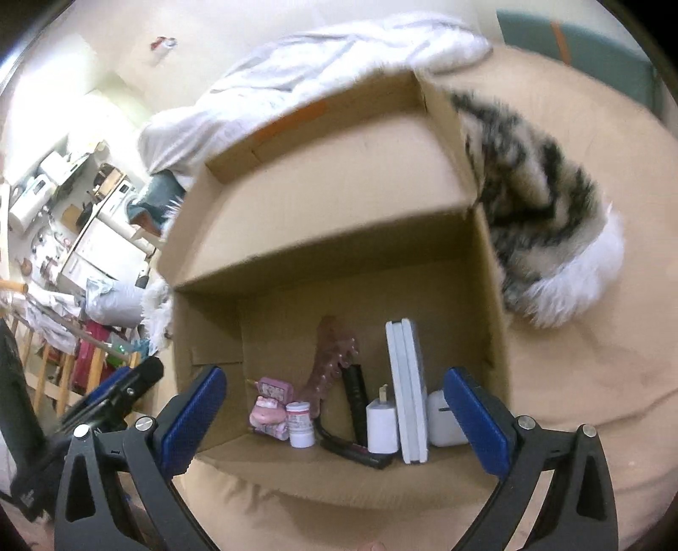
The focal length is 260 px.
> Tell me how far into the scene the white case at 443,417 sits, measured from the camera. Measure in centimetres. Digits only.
19.1
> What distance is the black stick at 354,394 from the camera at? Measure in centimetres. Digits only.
23.1
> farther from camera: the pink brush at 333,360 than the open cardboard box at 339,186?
Yes
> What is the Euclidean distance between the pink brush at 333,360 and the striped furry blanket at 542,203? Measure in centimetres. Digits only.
26.6
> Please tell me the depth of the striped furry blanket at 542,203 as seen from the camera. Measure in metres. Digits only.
0.184
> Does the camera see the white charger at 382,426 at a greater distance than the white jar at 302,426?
No
